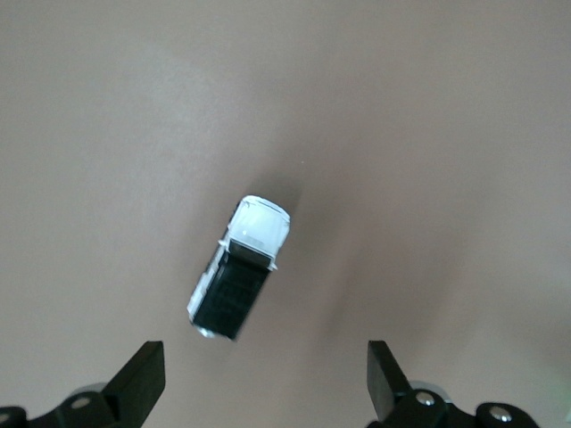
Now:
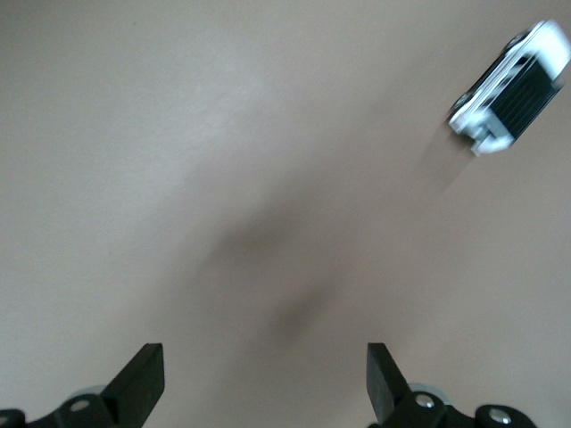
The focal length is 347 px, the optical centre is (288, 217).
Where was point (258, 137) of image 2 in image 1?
[143, 86]
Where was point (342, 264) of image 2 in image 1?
[279, 186]
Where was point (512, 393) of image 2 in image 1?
[509, 263]
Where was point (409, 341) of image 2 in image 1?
[380, 244]
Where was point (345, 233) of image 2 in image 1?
[270, 154]
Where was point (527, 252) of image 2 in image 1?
[475, 113]
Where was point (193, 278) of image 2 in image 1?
[135, 247]
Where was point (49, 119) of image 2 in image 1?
out of view
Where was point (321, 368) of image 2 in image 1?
[298, 297]
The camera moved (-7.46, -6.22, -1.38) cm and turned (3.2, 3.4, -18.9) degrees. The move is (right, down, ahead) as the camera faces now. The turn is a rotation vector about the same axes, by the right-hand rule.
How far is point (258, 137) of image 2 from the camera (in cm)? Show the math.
Match in image 1: (143, 86)
Lens distortion: small
Without the rotation = (143, 86) rotated by (-3.2, -3.4, 18.9) degrees = (170, 62)
Shift in x = 170 - 258 = -88 px
Pixels from centre = 170 - 288 = -118 px
Depth = (focal length · move right - pixels from centre · move ahead) / shift = (347 · (-7.46) - (-118) · (-1.38)) / (-88) = (-2588.62 - 162.84) / (-88) = -2751.46 / (-88) = 31.3 cm
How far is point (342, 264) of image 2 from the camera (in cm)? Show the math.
Match in image 1: (279, 186)
Lens distortion: small
Without the rotation = (279, 186) rotated by (-3.2, -3.4, 18.9) degrees = (266, 200)
Shift in x = 266 - 342 = -76 px
Pixels from centre = 266 - 288 = -22 px
Depth = (focal length · move right - pixels from centre · move ahead) / shift = (347 · (-7.46) - (-22) · (-1.38)) / (-76) = (-2588.62 - 30.36) / (-76) = -2618.98 / (-76) = 34.5 cm
